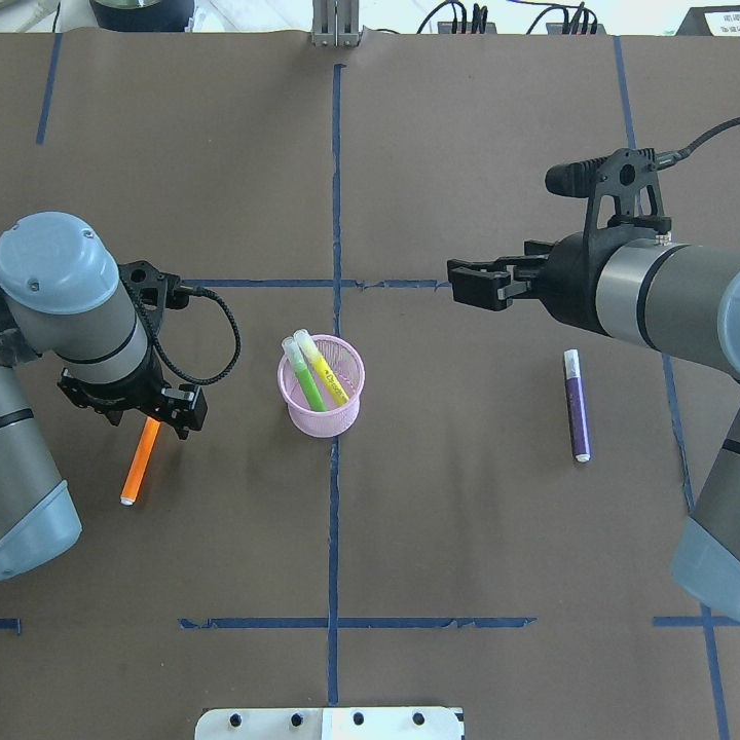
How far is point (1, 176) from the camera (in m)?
0.95
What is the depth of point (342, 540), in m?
0.79
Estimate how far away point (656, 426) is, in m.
0.83
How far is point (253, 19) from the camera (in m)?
1.19
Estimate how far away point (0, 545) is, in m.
0.51
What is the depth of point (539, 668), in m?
0.74
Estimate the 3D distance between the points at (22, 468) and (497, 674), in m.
0.51
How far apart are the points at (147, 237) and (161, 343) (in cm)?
15.2
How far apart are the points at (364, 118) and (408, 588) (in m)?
0.62
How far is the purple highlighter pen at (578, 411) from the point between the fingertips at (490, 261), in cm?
25.1
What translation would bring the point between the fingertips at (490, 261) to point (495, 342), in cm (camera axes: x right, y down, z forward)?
4.3, 7.0, 19.0
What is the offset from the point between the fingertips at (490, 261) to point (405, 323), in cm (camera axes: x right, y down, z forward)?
-6.6, 4.5, 20.6
